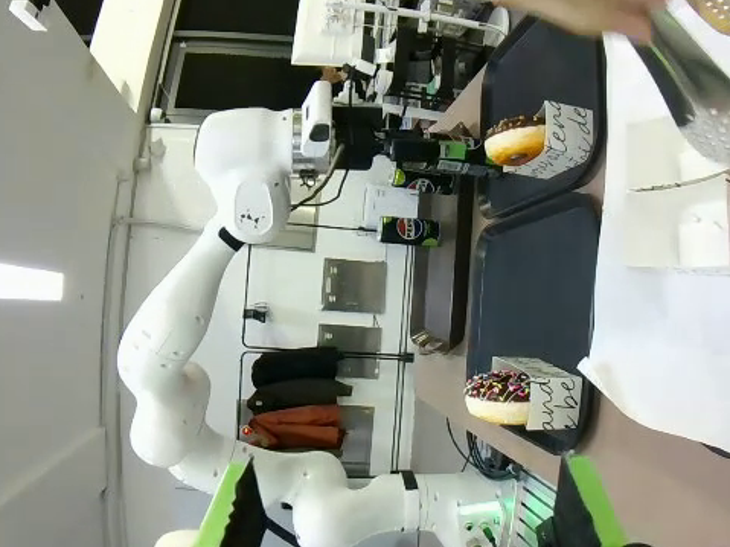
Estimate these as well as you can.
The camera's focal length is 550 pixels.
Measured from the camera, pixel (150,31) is 12.2 ft away.
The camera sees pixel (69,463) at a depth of 9.8 ft.
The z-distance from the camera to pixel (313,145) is 2.2 ft.
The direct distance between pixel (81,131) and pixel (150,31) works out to 4.1 ft.
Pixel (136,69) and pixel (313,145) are 12.3 ft apart.
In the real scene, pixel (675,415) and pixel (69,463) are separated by 11.7 ft, point to point.
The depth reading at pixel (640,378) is 1.2 ft.
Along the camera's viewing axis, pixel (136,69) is 12.2 ft out.
